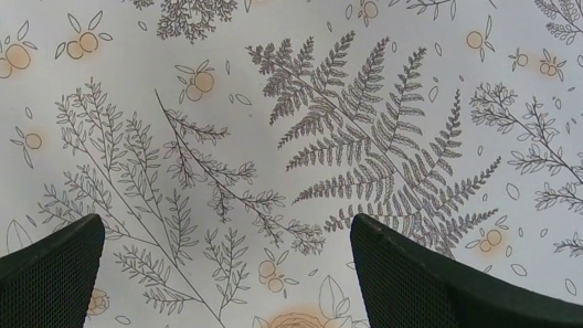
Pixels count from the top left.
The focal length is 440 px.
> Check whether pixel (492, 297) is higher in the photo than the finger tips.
no
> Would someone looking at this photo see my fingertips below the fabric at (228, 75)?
yes
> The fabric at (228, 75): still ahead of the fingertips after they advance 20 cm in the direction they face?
no
